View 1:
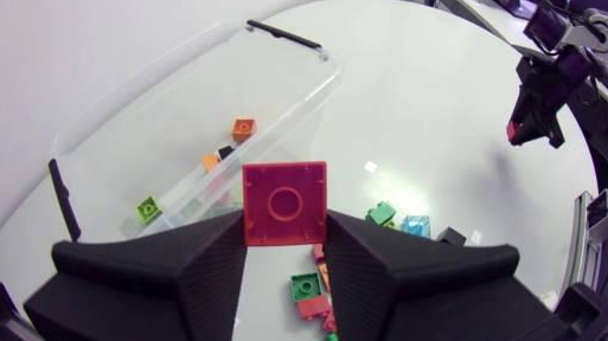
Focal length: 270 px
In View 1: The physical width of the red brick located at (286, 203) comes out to 1.2 inches.
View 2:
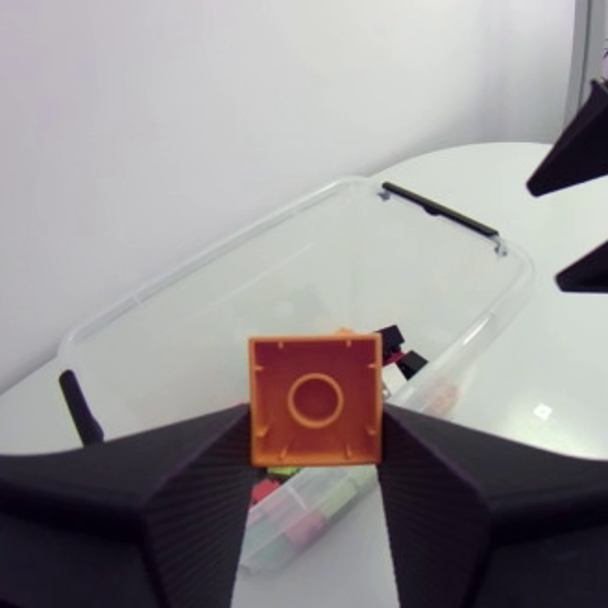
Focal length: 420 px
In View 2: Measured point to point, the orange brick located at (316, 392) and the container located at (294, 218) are 9.7 inches apart.
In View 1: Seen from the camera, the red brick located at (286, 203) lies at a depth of 3.9 inches.
